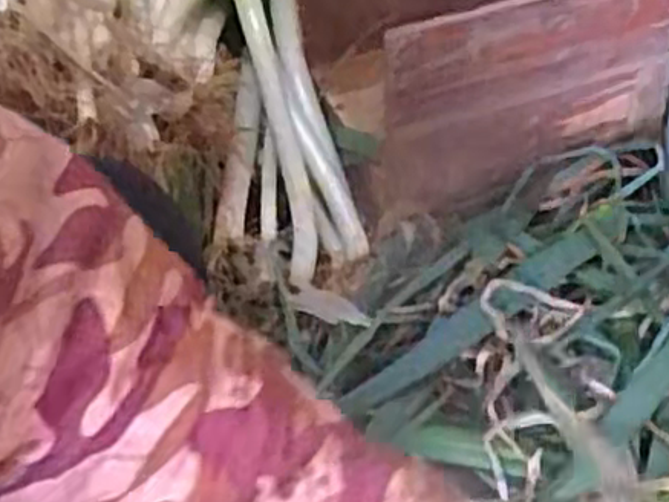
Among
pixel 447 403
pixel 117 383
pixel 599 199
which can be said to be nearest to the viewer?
pixel 117 383

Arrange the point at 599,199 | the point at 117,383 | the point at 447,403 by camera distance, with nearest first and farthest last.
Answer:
the point at 117,383 < the point at 447,403 < the point at 599,199

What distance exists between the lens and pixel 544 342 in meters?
0.880

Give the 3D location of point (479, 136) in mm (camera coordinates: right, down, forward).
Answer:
(146, -114, 971)

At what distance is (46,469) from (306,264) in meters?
0.640

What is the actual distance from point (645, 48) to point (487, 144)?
7.50 inches

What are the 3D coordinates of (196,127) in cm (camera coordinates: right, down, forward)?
(-12.3, -11.4, 92.1)

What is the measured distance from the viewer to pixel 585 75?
37.93 inches

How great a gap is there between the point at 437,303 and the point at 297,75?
1.045 feet

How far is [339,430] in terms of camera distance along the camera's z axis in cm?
40.8

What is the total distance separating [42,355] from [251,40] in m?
0.793

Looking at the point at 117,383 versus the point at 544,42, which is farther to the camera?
the point at 544,42

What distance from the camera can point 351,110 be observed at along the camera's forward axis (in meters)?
1.073

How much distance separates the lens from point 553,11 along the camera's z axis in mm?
882

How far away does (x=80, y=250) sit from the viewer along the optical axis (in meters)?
0.360

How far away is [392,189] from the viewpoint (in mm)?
1022

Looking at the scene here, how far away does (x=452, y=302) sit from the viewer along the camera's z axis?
90.8 centimetres

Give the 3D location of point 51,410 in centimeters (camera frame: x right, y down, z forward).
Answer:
(-8.9, 5.0, 34.0)

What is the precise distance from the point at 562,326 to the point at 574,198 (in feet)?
0.589

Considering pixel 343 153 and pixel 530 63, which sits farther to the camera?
pixel 343 153

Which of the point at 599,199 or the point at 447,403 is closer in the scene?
the point at 447,403

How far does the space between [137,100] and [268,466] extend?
540 mm

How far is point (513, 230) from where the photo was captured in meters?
0.933
